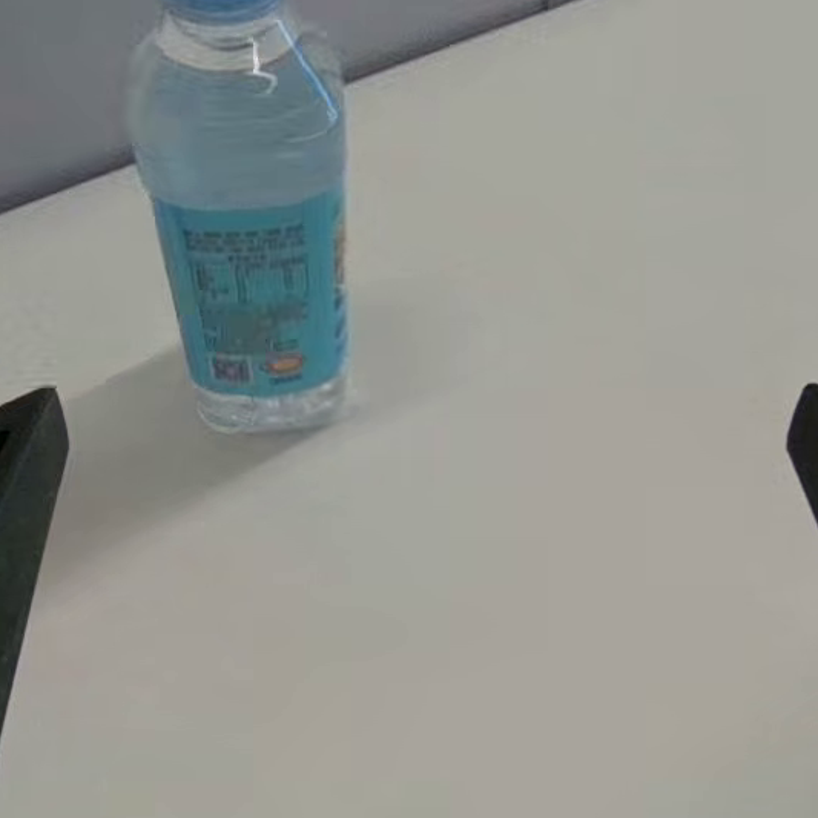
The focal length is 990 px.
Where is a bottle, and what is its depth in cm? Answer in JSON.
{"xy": [238, 75], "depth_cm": 25.1}
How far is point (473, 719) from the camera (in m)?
0.303
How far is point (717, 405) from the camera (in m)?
0.373
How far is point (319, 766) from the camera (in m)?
0.295
